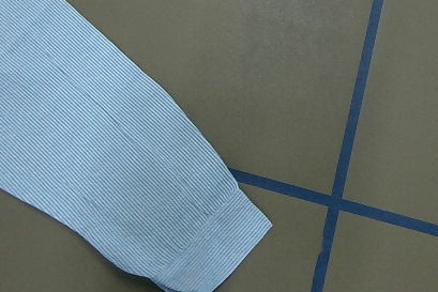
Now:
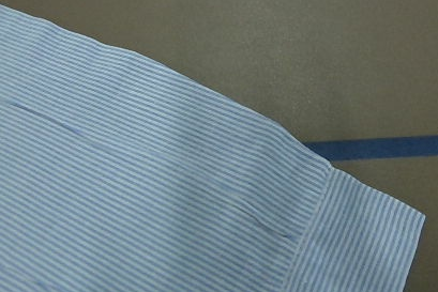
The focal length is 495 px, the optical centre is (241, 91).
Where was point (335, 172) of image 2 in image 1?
[238, 191]
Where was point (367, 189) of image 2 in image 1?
[250, 204]
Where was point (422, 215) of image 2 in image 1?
[271, 224]
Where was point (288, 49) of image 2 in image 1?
[241, 112]
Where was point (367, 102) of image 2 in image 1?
[270, 157]
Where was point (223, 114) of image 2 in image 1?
[194, 141]
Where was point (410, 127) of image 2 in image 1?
[285, 178]
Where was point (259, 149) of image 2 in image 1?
[206, 167]
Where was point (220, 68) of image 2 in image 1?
[201, 112]
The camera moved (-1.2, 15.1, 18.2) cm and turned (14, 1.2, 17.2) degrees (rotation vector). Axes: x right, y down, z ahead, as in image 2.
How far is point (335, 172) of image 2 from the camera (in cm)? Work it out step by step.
In image 1: (238, 191)
Lens distortion: small
With the camera's turn undone = (238, 191) rotated by (-14, -1.2, -17.2) degrees = (278, 322)
Disparity in y = 322 - 172 = 150 px
Pixels from centre = 322 - 91 = 231 px
Depth = (focal length · move down - pixels from centre · move ahead) / disparity = (495 · 15.1 - 231 · 18.2) / 150 = (7474.5 - 4204.2) / 150 = 3270.3 / 150 = 21.8 cm
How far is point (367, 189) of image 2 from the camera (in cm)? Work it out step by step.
In image 1: (250, 204)
Lens distortion: small
With the camera's turn undone = (250, 204) rotated by (-14, -1.2, -17.2) degrees = (295, 332)
Disparity in y = 332 - 189 = 143 px
Pixels from centre = 332 - 91 = 241 px
Depth = (focal length · move down - pixels from centre · move ahead) / disparity = (495 · 15.1 - 241 · 18.2) / 143 = (7474.5 - 4386.2) / 143 = 3088.3 / 143 = 21.6 cm
